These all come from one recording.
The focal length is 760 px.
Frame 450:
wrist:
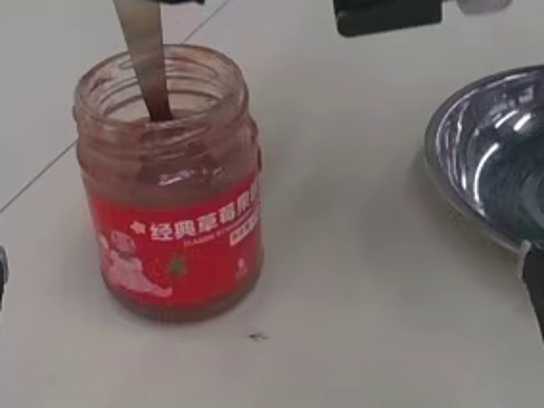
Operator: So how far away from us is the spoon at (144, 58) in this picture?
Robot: 8.5 inches
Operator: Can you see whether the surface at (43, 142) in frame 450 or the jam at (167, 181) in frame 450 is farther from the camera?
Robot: the surface at (43, 142) in frame 450
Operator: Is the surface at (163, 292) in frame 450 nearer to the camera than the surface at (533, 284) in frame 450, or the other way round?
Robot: the surface at (533, 284) in frame 450
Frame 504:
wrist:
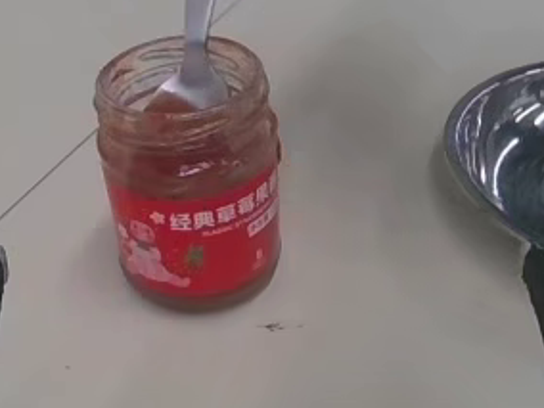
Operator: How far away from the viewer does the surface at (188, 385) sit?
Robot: 9.5 inches
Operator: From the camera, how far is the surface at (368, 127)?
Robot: 13.8 inches
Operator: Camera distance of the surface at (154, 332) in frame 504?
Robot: 10.1 inches
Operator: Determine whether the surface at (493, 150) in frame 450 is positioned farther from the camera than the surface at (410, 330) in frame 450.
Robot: yes
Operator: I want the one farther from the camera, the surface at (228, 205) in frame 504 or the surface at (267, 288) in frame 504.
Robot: the surface at (267, 288) in frame 504
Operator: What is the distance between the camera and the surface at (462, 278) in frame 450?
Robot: 11.0 inches
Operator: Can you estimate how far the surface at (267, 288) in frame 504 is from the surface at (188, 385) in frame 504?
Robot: 1.9 inches
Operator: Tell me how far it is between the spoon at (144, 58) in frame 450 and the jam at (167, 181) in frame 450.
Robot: 1.4 inches
